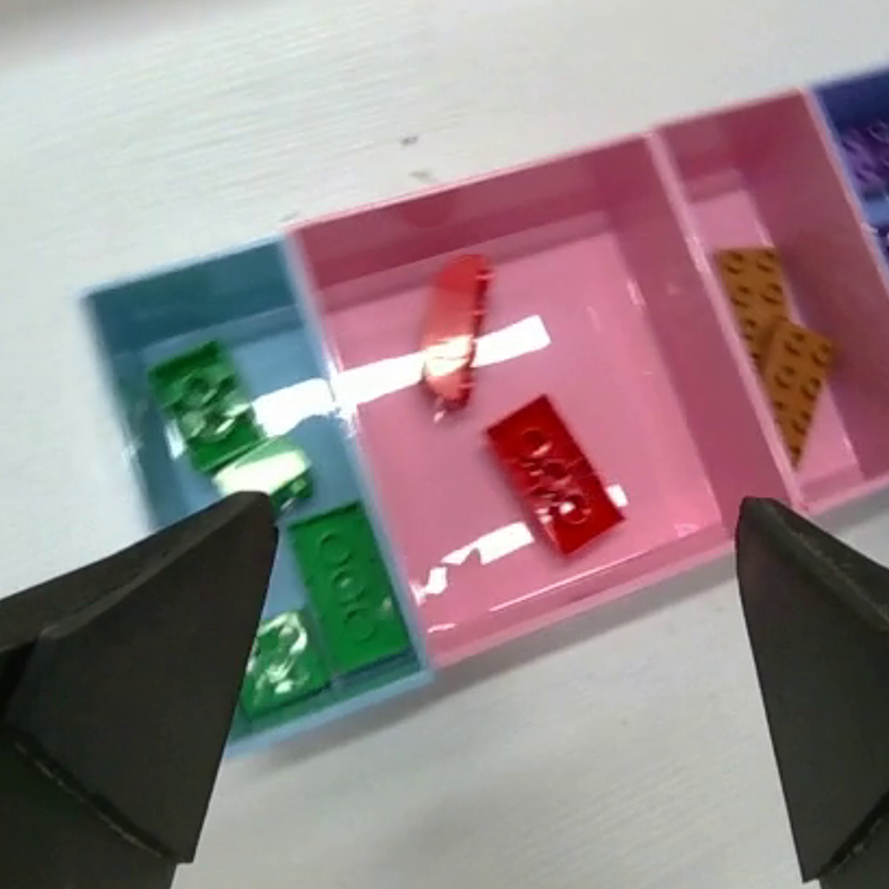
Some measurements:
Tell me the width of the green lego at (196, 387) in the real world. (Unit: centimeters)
2.9 centimeters
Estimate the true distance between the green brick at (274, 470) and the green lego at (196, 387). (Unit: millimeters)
48 millimeters
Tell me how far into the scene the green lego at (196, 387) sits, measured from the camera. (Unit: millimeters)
341 millimeters
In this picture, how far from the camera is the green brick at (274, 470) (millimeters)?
330 millimeters
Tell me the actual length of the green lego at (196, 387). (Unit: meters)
0.048 meters
